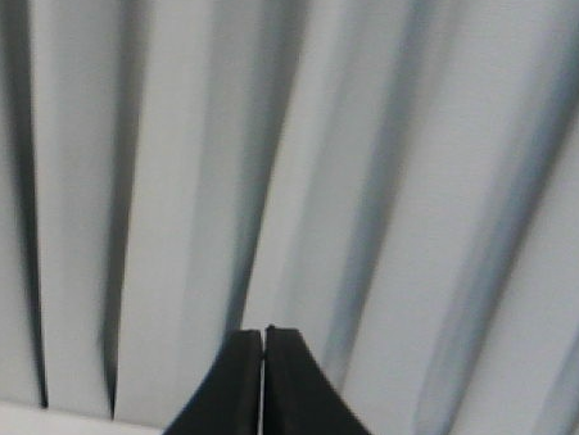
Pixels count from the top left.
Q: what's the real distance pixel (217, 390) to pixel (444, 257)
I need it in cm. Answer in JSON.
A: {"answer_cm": 50.1}
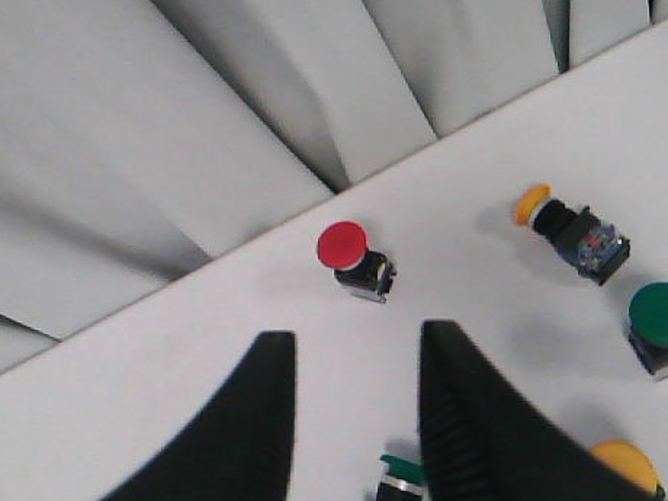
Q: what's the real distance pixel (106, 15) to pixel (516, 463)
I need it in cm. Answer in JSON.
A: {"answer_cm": 38.7}
